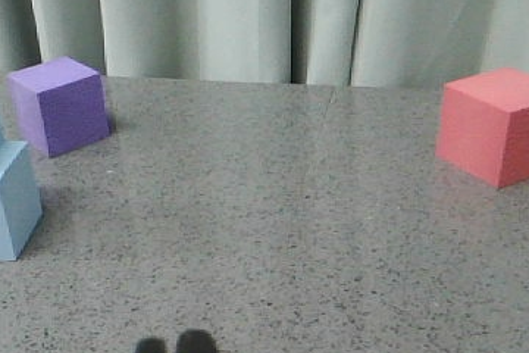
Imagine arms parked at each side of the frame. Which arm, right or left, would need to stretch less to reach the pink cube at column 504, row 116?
right

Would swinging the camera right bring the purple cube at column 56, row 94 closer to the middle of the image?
no

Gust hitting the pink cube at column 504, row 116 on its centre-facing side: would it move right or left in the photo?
right

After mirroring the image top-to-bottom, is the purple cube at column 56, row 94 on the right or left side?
left

